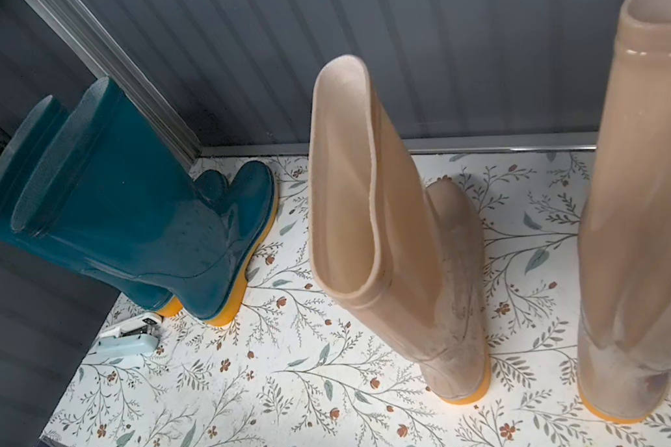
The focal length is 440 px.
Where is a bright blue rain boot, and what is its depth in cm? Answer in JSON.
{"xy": [113, 201], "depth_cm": 43.0}
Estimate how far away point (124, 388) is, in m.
0.626
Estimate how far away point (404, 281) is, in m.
0.223
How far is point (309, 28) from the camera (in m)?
0.543
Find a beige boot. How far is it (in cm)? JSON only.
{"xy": [394, 233], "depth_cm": 21.9}
